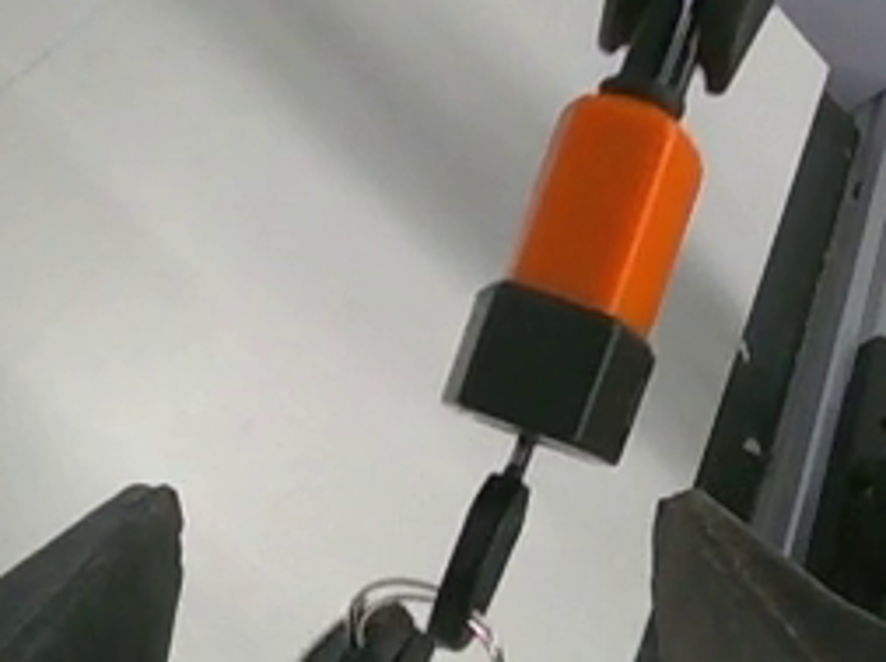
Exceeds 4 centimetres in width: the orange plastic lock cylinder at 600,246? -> No
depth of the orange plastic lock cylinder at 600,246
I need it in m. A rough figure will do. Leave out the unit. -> 0.16
